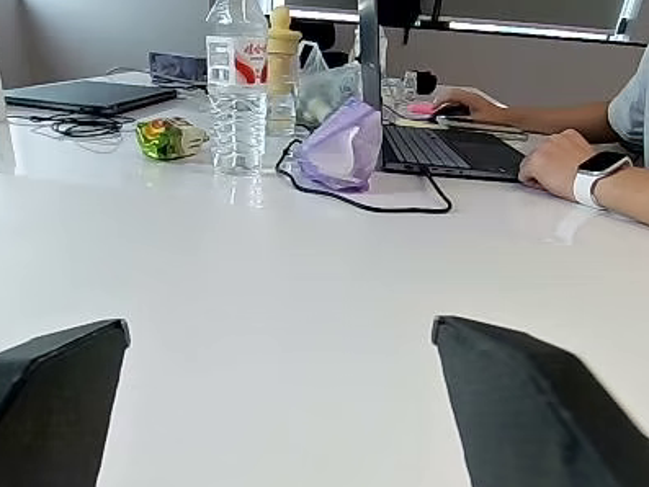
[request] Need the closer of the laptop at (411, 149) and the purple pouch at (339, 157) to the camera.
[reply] The purple pouch
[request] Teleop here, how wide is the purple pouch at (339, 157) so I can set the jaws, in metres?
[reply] 0.081 metres
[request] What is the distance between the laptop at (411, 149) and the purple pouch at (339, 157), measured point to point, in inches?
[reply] 10.8 inches
